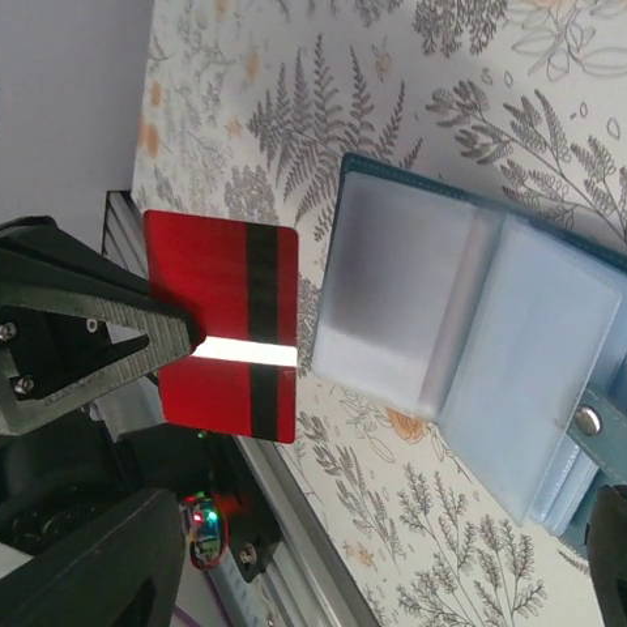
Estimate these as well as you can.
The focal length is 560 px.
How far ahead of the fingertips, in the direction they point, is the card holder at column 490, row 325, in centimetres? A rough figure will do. Roughly 11 cm
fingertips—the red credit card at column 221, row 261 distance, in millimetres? Roughly 118 mm
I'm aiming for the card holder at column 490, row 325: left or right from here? Right
